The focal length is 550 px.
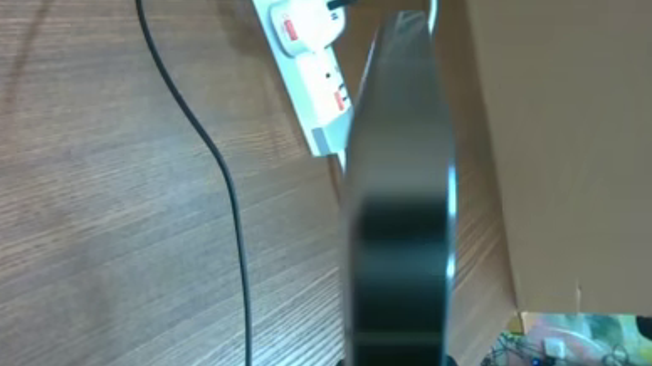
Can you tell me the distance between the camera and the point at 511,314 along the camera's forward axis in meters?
0.898

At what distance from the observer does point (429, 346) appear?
2.39 inches

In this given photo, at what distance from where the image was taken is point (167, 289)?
1.360 feet

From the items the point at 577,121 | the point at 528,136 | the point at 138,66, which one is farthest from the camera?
the point at 528,136

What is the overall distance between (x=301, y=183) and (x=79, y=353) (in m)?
0.237

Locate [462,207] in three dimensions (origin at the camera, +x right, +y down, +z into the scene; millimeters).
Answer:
(202, 36, 781)

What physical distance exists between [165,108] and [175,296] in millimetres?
140

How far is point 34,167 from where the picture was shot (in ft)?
1.159

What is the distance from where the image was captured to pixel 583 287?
33.23 inches

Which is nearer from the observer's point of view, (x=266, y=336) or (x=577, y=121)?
(x=266, y=336)

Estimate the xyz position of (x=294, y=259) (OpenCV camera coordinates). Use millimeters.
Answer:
(-27, 71, 516)

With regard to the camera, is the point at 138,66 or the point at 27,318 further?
the point at 138,66

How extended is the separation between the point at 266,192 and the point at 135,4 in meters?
0.180

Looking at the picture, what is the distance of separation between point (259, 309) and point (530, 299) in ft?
1.968

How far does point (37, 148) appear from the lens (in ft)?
1.168

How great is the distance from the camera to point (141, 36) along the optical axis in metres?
0.414

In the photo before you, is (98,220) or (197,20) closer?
(98,220)

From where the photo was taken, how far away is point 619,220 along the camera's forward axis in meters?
0.780

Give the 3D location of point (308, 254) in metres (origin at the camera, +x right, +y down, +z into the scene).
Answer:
(-0.015, 0.069, 0.530)

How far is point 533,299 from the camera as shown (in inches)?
35.55

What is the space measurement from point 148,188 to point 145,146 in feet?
0.099

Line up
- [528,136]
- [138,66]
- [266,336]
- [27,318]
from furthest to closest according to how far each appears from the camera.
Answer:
[528,136] → [266,336] → [138,66] → [27,318]

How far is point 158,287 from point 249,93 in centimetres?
18.1
